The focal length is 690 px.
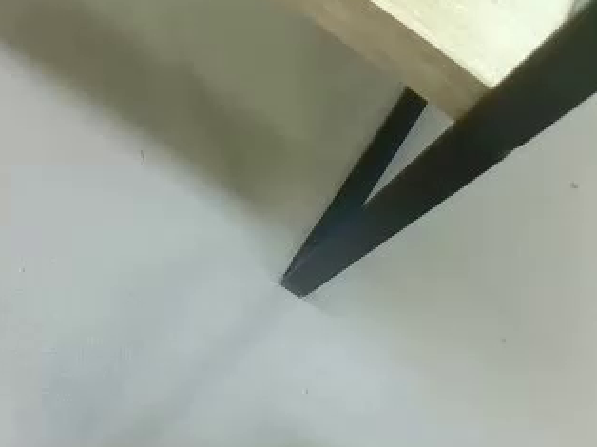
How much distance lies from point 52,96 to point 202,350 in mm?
117

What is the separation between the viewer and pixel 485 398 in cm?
24.7

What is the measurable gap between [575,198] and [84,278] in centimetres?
19.6

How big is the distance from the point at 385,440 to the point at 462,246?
7.8cm

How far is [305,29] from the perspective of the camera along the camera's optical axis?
0.910 ft

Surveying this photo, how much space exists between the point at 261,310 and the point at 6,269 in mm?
96

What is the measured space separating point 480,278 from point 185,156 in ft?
0.395

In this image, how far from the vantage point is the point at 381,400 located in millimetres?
243

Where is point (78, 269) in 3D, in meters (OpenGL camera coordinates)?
(-0.080, -0.016, -0.244)

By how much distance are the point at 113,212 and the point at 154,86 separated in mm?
53

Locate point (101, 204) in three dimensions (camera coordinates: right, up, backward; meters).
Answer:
(-0.073, 0.008, -0.251)

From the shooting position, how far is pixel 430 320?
0.827 ft

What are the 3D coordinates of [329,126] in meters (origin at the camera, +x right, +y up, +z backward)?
(0.013, 0.038, -0.267)

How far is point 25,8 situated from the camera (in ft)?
0.883

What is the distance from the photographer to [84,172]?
254 mm

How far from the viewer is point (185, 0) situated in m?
0.276

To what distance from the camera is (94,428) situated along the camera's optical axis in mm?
231

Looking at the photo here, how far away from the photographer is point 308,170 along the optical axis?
10.30 inches
